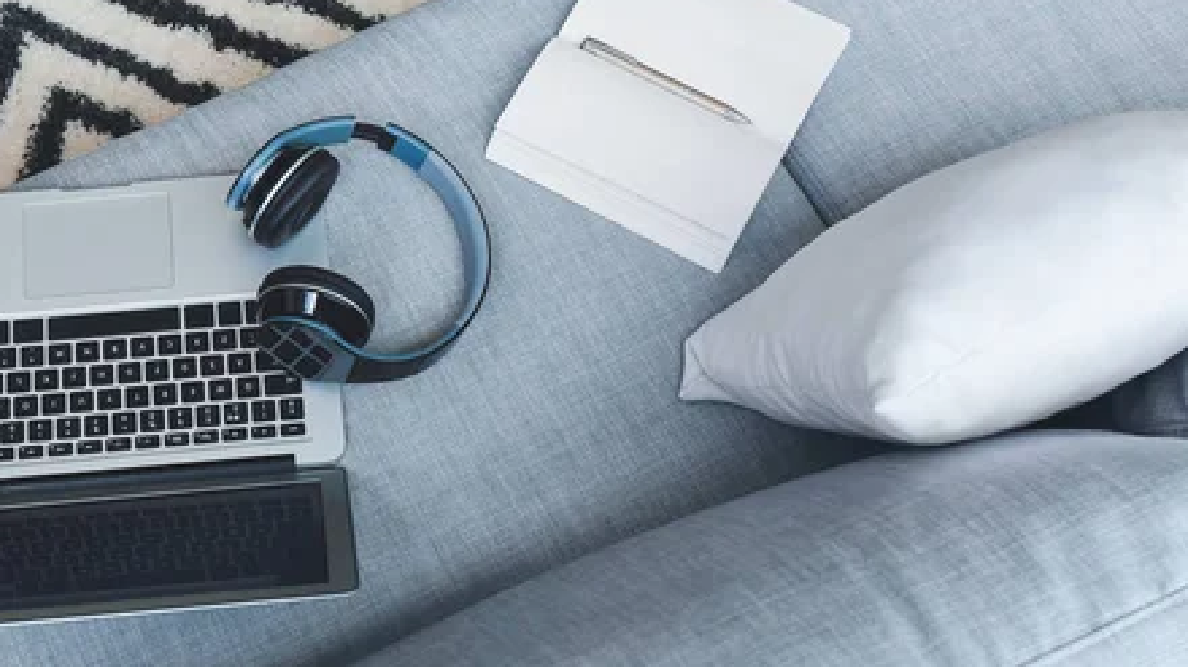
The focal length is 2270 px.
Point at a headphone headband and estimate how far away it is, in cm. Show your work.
Position in the image: (444, 190)
Opposite edges: (336, 117), (449, 347)
Apparent size = √((449 - 336)² + (347 - 117)²) = 256 px
Real size ≈ 17.4 cm
Distance from the camera = focal length × real size / apparent size = 2270 × 17.4 / 256 = 154.3 cm
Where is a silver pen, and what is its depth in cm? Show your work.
Position in the image: (662, 79)
Opposite edges: (581, 41), (751, 122)
Apparent size = √((751 - 581)² + (122 - 41)²) = 188 px
Real size ≈ 13.3 cm
Distance from the camera = focal length × real size / apparent size = 2270 × 13.3 / 188 = 160.6 cm
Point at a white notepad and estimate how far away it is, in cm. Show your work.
Position in the image: (657, 122)
Opposite edges: (530, 179), (824, 17)
Apparent size = √((824 - 530)² + (179 - 17)²) = 336 px
Real size ≈ 23.5 cm
Distance from the camera = focal length × real size / apparent size = 2270 × 23.5 / 336 = 158.8 cm
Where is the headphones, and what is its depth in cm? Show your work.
Position in the image: (330, 298)
Opposite edges: (322, 120), (365, 382)
Apparent size = √((365 - 322)² + (382 - 120)²) = 266 px
Real size ≈ 17.5 cm
Distance from the camera = focal length × real size / apparent size = 2270 × 17.5 / 266 = 149.3 cm
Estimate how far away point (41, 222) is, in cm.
156.3
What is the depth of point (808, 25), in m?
1.61
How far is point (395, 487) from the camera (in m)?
1.50
